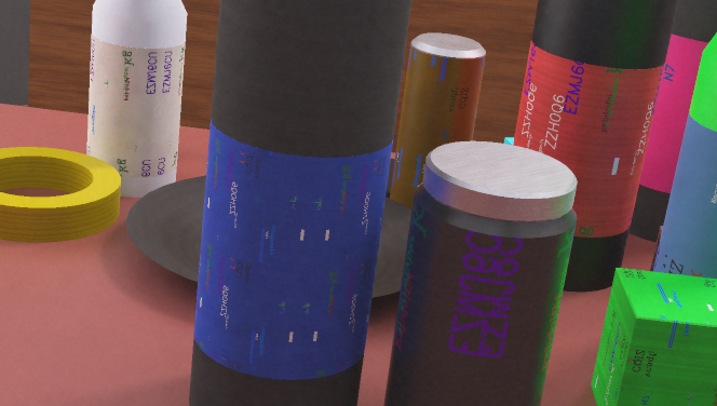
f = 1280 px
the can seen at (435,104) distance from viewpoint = 0.884 m.
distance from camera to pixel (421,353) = 0.612 m.
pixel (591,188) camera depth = 0.824 m.
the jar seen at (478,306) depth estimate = 0.591 m.
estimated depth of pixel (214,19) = 1.392 m.
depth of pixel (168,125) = 0.909 m.
